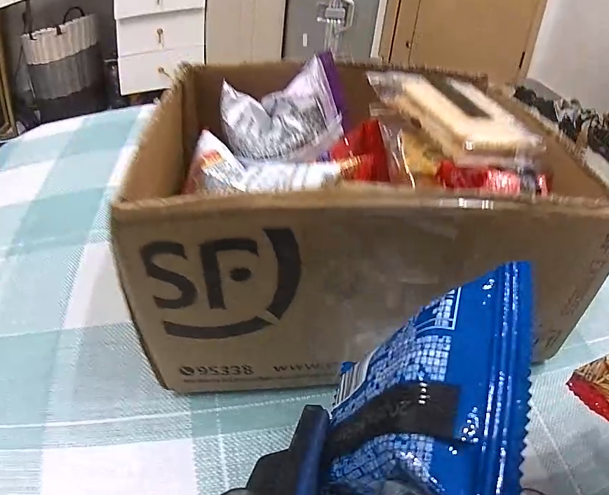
Operator: Which one is farther, camera-wise: the spot at column 88, row 26 or the spot at column 282, row 340? Return JSON.
Robot: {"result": "spot at column 88, row 26"}
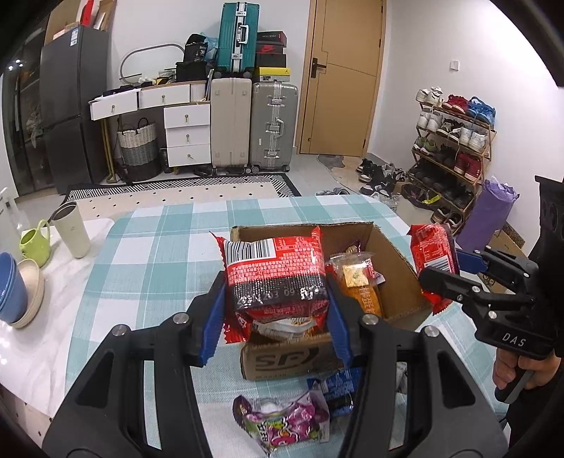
Operator: Which one is farther, camera-wise: the spot at column 312, row 362 or the spot at column 276, row 216? Return JSON.
Robot: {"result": "spot at column 276, row 216"}
